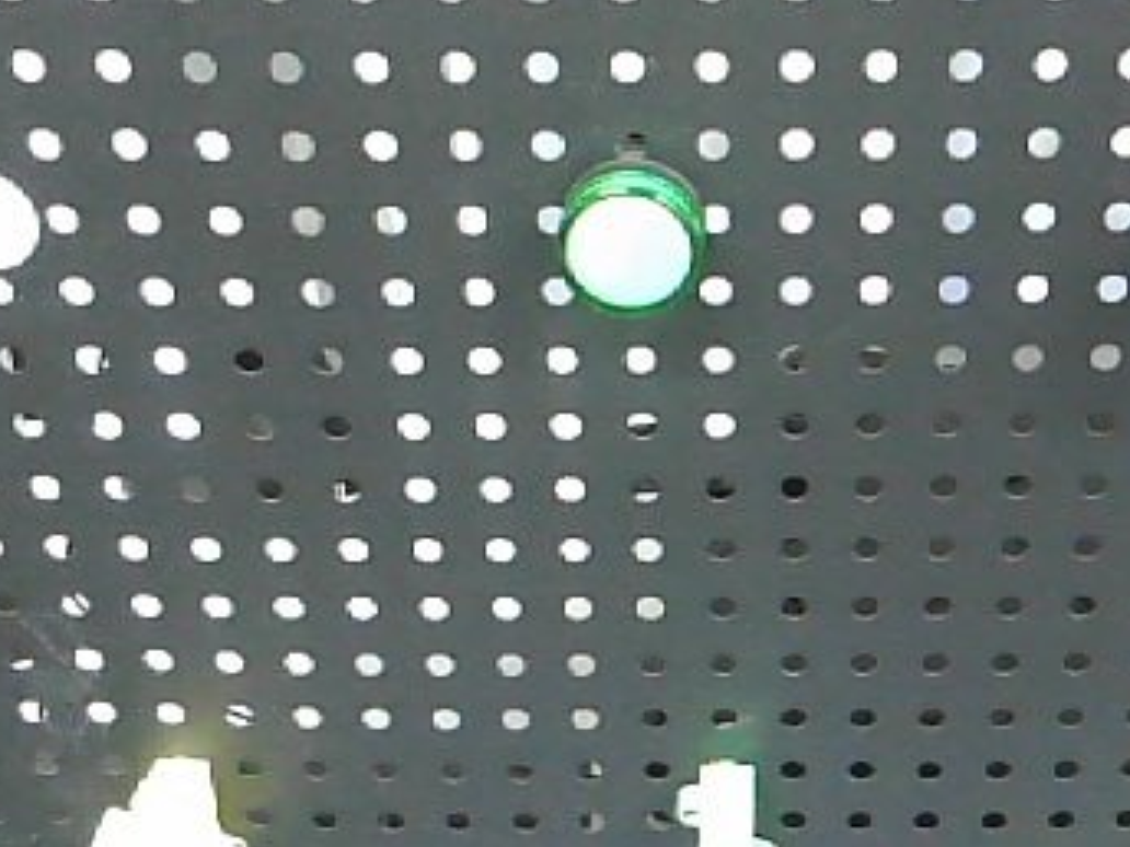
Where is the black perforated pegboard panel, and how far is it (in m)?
(510, 280), 0.320 m
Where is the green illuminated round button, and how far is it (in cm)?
(632, 234), 30.2 cm
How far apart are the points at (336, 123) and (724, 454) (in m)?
0.104
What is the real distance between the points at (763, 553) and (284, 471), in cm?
10.3
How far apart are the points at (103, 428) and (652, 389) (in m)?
0.116
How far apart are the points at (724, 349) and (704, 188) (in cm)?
3.6
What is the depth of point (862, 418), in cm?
33.5
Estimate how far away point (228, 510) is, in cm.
34.6
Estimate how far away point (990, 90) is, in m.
0.302
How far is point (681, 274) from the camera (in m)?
0.305
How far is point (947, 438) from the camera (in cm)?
33.7
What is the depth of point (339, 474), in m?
0.341
